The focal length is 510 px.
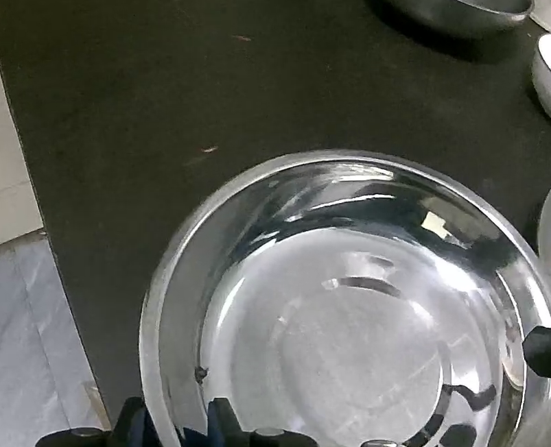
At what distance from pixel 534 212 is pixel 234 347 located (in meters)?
0.18

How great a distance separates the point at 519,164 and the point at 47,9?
1.025 ft

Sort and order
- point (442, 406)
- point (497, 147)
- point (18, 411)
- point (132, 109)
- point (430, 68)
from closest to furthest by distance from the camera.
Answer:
1. point (442, 406)
2. point (132, 109)
3. point (497, 147)
4. point (430, 68)
5. point (18, 411)

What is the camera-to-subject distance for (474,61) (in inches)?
13.04

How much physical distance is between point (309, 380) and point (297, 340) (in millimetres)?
16

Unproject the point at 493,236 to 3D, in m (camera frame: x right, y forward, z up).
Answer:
(0.089, 0.198, -0.003)

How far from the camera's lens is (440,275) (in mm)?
207

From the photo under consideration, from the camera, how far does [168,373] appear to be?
0.486 feet

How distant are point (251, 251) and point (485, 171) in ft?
0.50

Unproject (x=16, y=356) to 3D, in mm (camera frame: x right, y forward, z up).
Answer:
(-499, 885, -253)

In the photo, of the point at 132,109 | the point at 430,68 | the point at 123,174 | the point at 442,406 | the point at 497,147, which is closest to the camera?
the point at 442,406

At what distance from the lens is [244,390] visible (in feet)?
0.56

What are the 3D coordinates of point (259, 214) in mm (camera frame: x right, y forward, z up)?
(-6, 191, 3)

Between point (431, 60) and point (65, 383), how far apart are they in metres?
0.85

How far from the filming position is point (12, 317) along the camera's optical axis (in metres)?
0.93

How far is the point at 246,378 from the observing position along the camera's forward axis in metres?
0.17

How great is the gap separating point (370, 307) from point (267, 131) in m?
0.10

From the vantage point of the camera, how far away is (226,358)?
173 mm

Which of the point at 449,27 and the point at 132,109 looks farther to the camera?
the point at 449,27

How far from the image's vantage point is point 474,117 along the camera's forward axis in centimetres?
29.3

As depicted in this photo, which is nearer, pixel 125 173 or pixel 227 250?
pixel 227 250

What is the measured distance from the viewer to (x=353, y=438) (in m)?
0.17

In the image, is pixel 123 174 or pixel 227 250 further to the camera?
pixel 123 174
